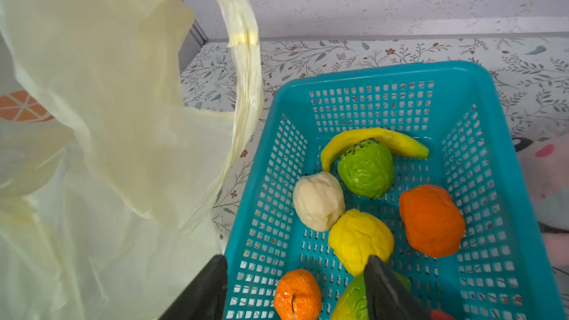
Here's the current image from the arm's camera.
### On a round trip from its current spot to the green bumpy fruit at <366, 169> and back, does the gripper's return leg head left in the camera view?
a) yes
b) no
a

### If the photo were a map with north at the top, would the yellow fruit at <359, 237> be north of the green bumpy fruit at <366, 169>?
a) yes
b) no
b

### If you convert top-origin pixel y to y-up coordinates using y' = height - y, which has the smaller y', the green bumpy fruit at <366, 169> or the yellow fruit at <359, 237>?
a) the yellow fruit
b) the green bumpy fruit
a

